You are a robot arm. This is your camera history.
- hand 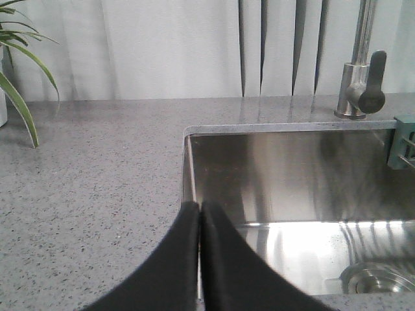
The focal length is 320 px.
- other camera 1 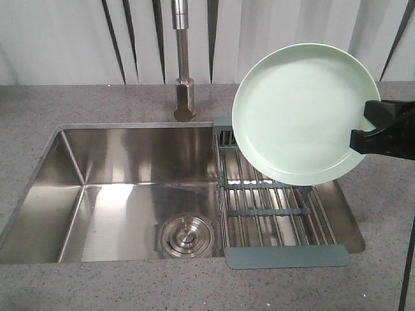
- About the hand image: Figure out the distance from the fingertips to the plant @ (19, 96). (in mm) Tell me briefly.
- Distance from the fingertips to the plant @ (19, 96): 432 mm.
